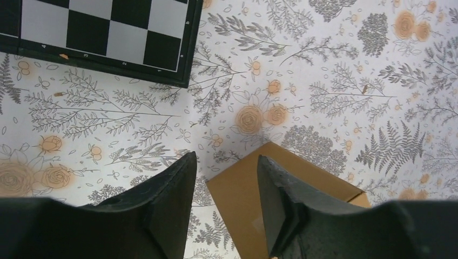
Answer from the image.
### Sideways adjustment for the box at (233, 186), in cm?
0.6 right

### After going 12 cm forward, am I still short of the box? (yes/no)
no

